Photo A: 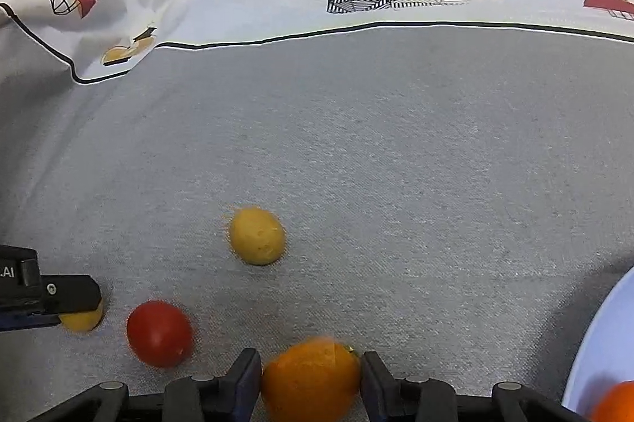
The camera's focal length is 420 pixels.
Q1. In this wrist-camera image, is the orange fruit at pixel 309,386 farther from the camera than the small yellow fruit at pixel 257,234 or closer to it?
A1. closer

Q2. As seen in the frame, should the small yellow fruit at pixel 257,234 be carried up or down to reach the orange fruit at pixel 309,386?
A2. down

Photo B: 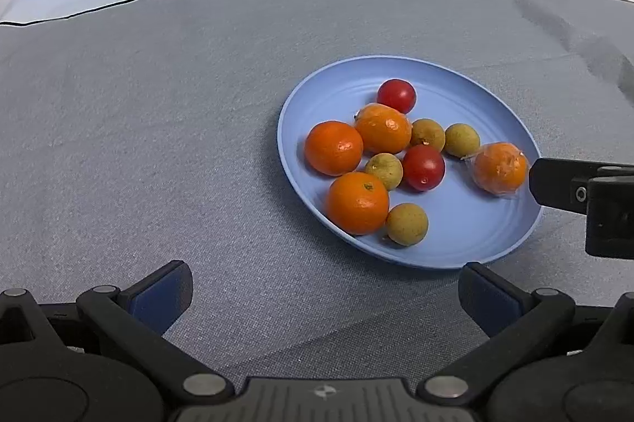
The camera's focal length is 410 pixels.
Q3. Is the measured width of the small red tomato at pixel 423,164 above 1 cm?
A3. yes

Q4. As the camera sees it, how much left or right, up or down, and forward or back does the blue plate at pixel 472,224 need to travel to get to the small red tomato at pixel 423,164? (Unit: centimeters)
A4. left: 4 cm / up: 4 cm / back: 0 cm

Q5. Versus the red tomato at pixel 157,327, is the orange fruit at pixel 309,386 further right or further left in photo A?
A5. right

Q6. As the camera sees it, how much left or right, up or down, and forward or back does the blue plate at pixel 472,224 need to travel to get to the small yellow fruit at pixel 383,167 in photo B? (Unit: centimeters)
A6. left: 6 cm / up: 4 cm / back: 1 cm

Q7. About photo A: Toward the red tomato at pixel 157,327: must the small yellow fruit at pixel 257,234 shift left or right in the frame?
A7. left

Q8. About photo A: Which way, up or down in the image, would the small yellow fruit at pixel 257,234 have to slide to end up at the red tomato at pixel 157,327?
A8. down

